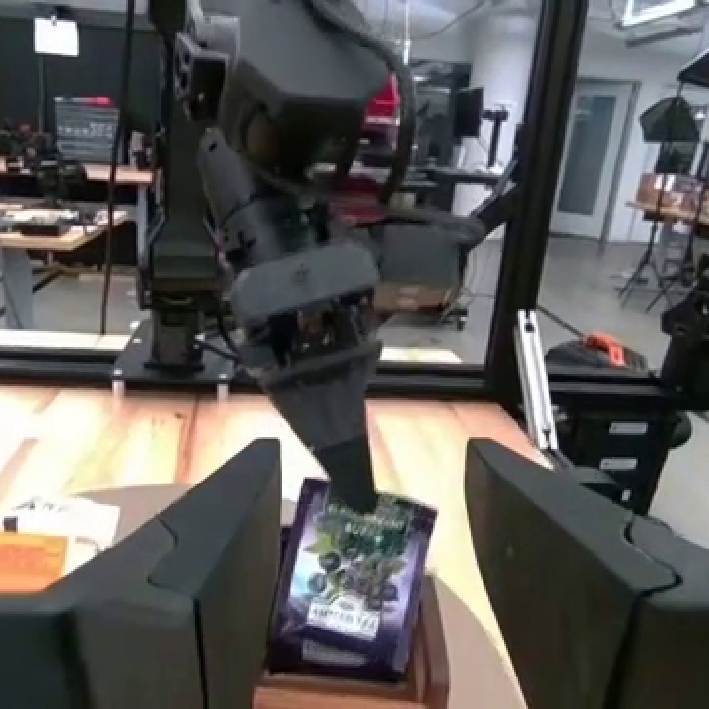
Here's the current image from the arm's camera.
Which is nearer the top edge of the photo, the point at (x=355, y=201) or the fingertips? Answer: The point at (x=355, y=201) is closer to the top edge than the fingertips.
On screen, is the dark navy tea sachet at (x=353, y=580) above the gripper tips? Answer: No.
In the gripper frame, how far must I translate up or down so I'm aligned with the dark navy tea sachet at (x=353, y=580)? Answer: It's 0.146 metres down.
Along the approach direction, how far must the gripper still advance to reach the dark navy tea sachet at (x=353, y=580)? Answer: It's 0.152 metres.
